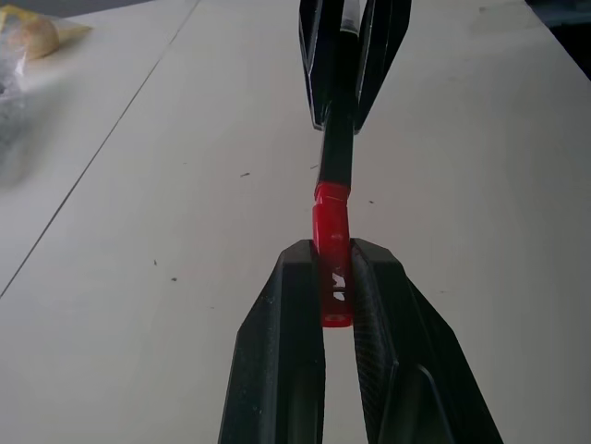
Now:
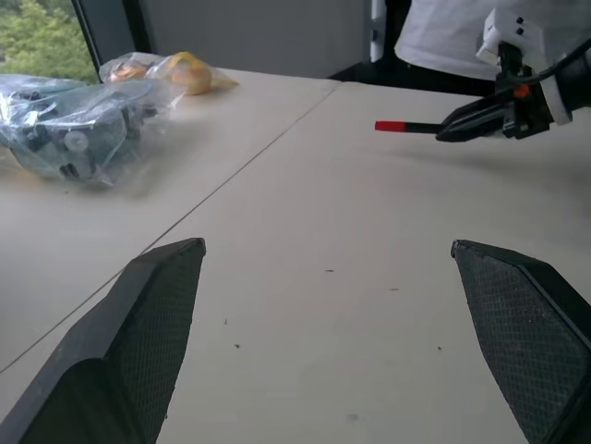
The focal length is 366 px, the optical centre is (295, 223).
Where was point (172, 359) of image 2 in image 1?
on the gripper
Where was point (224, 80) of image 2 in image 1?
[74, 29]
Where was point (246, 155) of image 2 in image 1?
[123, 98]
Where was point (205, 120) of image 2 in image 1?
[66, 78]
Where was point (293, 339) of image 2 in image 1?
[227, 250]
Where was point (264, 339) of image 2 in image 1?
[199, 261]
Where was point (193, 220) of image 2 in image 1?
[87, 181]
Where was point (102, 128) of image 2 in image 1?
out of view
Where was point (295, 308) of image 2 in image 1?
[220, 221]
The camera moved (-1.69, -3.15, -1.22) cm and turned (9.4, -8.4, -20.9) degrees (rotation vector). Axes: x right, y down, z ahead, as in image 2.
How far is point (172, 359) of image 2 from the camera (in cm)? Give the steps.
In image 1: it moves with the camera, so can't triangulate
Estimated depth ≈ 7.7 cm
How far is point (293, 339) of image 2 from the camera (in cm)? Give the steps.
In image 1: (227, 250)
Lens distortion: small
Corrected for the turn = (227, 250) rotated by (-9.4, 8.4, 20.9) degrees = (264, 293)
Shift in y = 293 − 339 = -46 px
Pixels from centre = 293 − 223 = 70 px
Depth = (focal length × move down − pixels from centre × move ahead) ÷ shift = (366 × (-3.15) − 70 × (-1.22)) ÷ (-46) = (-1152.9 − (-85.4)) ÷ (-46) = -1067.5 ÷ (-46) = 23.2 cm
